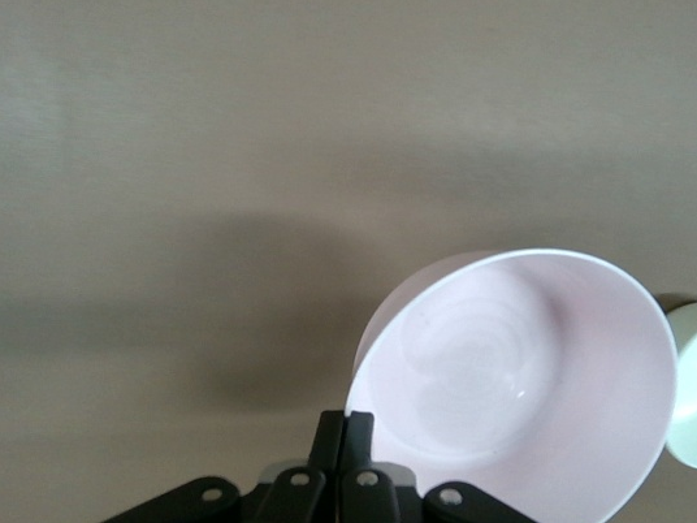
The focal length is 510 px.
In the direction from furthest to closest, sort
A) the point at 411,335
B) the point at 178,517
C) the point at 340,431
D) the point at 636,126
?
the point at 636,126 → the point at 411,335 → the point at 340,431 → the point at 178,517

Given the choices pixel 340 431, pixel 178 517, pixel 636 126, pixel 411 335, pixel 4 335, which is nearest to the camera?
pixel 178 517

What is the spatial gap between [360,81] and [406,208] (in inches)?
2.92

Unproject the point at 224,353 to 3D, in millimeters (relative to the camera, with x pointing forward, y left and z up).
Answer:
(292, 71, -53)

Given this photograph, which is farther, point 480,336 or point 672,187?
point 672,187

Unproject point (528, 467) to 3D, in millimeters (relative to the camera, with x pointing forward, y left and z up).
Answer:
(195, -72, -82)

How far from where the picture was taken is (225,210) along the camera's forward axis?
0.277m

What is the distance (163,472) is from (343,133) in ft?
0.736

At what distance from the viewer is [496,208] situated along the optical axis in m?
0.299

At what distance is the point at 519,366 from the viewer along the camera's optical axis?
20.1 cm

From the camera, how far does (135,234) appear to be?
27.2 cm

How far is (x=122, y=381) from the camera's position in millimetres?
287

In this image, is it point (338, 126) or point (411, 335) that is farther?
point (338, 126)

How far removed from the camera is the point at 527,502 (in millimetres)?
185

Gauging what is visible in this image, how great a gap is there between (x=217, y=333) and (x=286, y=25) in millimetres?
170

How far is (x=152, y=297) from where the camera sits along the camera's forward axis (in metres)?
0.280

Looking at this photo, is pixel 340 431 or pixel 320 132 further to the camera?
pixel 320 132

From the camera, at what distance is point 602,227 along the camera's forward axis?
0.312m

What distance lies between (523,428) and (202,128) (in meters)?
0.212

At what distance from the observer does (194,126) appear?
0.266 metres

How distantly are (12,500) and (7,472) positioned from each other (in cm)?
1.7

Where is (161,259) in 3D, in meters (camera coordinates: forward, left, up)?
(0.277, 0.100, 0.001)

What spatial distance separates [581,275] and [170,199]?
0.205 meters
